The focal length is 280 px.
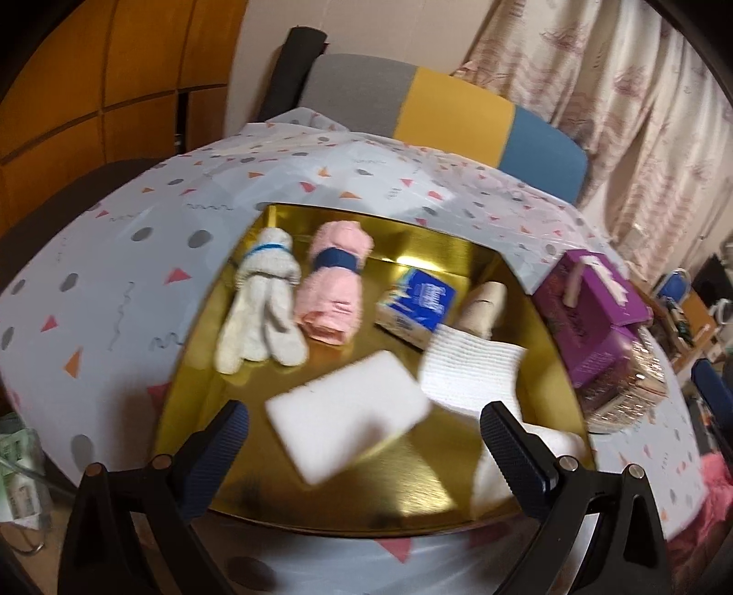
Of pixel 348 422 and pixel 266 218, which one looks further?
pixel 266 218

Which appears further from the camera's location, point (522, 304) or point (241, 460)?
point (522, 304)

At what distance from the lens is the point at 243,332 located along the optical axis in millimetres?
193

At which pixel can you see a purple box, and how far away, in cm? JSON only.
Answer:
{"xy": [591, 316], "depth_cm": 17.5}

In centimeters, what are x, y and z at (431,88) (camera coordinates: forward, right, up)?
(71.0, 23.3, 80.1)

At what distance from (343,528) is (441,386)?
124 mm

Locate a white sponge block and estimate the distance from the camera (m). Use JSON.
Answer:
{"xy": [348, 424], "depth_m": 0.160}

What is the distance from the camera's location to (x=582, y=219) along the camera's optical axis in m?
0.697

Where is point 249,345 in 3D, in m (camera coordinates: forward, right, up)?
(0.193, -0.083, -0.019)

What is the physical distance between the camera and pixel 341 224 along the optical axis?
0.259 metres

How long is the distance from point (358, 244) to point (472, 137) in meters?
0.861

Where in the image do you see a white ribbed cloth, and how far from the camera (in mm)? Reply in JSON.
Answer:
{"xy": [467, 371], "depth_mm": 208}

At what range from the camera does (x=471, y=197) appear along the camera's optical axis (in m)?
0.649

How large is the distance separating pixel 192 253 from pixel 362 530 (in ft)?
0.968

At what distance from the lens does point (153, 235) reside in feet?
0.874

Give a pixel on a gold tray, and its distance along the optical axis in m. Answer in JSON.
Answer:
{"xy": [412, 494], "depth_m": 0.153}

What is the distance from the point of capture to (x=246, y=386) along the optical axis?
0.181m

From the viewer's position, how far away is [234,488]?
0.132 metres

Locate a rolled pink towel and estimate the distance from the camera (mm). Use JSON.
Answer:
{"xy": [335, 284], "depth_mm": 206}

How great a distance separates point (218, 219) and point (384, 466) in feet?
1.078

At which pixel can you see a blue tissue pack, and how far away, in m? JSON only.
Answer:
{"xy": [415, 305], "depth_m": 0.227}

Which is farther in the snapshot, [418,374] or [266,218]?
[266,218]

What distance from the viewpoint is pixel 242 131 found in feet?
2.295
